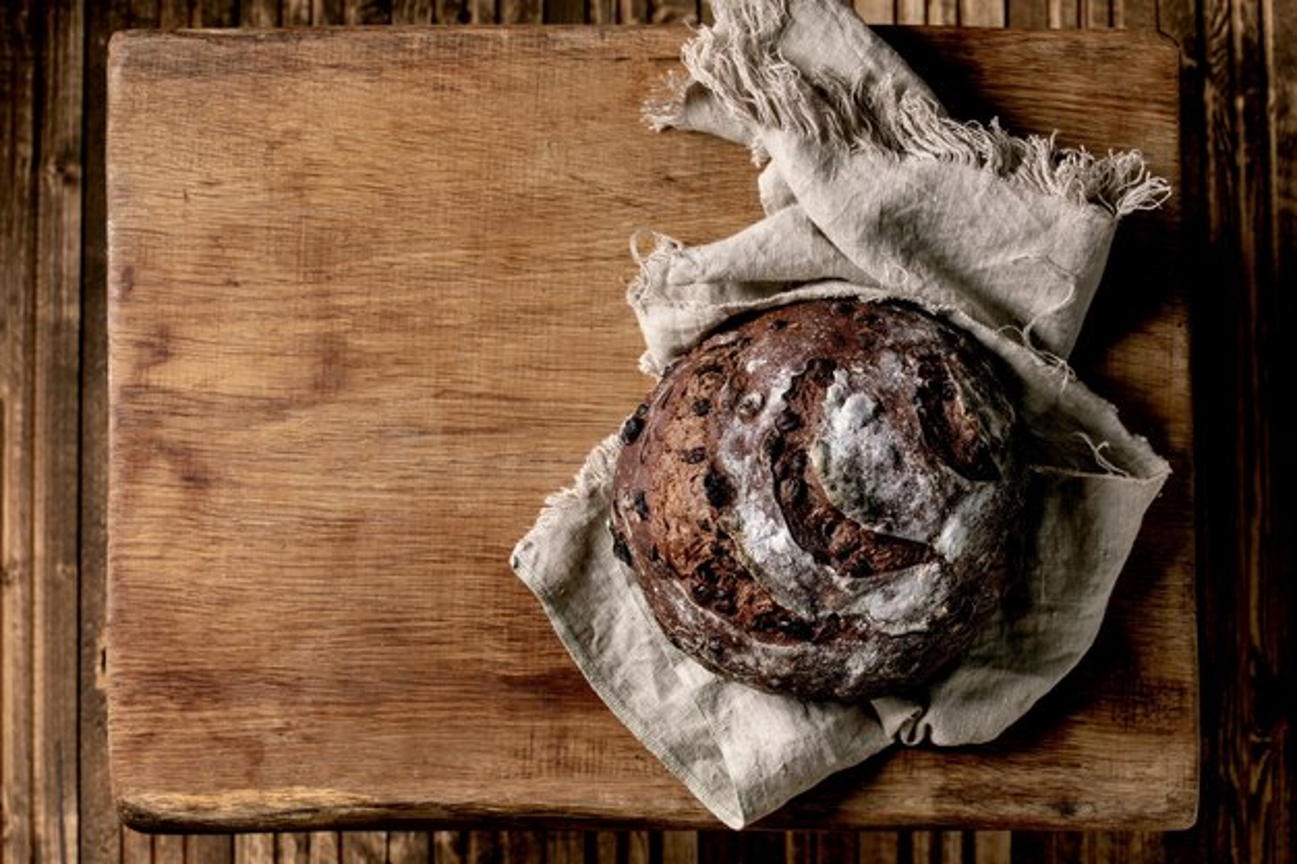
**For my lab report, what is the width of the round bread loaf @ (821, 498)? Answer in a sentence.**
The true width of the round bread loaf @ (821, 498) is 18.5 centimeters.

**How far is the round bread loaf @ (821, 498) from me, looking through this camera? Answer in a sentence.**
From the look of it, the round bread loaf @ (821, 498) is 85.5 centimeters from the camera.

